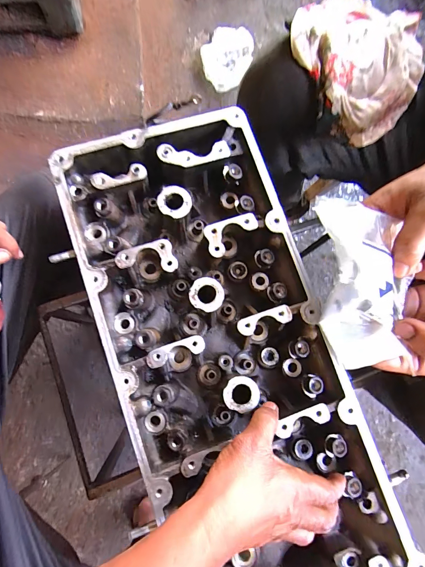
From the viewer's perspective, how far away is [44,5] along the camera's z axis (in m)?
0.82

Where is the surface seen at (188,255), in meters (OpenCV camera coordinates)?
(-0.029, -0.033, 0.377)

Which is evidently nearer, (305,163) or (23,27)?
(305,163)

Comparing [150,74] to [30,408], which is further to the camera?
[150,74]

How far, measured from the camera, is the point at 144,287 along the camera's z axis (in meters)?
0.36

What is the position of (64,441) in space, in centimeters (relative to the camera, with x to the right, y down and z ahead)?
(-37.1, 39.7, 75.1)

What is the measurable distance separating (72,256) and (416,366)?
34.4 centimetres

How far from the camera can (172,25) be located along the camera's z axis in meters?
1.10

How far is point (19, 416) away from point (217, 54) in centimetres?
118.9

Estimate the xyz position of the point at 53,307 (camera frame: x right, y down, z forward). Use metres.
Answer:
(-0.215, 0.033, 0.413)

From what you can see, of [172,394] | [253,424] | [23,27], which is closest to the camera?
[253,424]

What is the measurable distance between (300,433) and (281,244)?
0.21 m

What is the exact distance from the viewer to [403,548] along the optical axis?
0.30m

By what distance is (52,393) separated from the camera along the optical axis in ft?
2.50

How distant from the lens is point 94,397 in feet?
2.43

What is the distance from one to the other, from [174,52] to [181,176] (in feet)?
3.15

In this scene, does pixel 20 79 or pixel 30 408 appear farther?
pixel 20 79

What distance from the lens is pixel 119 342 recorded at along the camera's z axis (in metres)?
0.30

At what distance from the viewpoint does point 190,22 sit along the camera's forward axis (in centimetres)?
107.3

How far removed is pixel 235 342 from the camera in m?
0.36

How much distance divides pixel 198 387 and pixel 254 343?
0.08m

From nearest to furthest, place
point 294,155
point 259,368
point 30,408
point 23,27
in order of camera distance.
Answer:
point 259,368, point 294,155, point 30,408, point 23,27

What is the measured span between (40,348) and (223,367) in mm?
650
